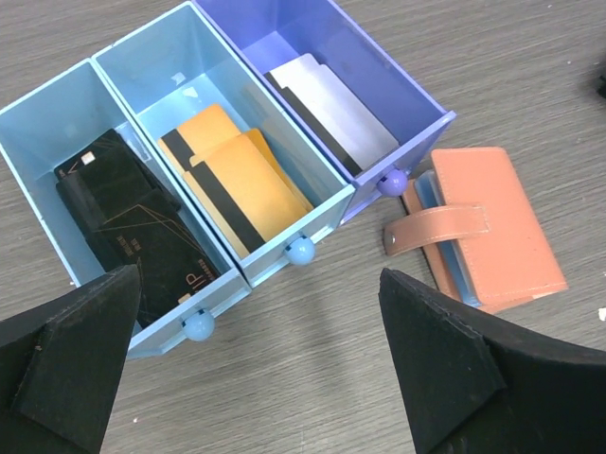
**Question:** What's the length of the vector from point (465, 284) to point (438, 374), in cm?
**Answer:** Around 16.9 cm.

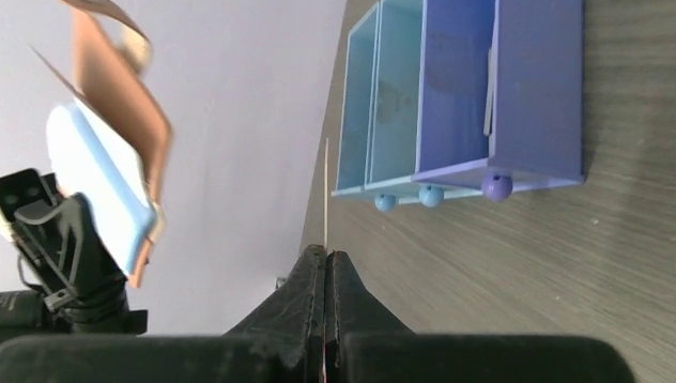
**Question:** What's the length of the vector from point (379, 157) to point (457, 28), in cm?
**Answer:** Around 11.6 cm.

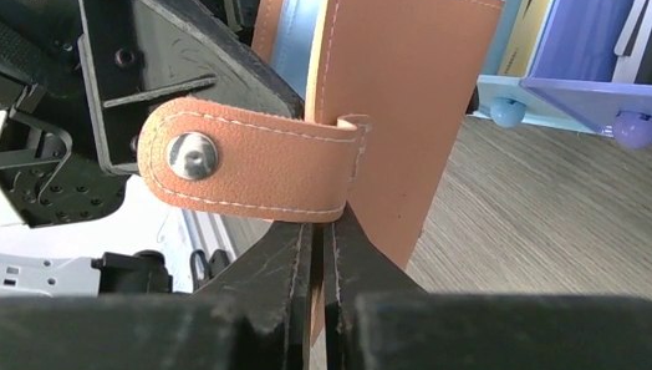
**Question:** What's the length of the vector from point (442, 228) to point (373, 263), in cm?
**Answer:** Around 28.5 cm.

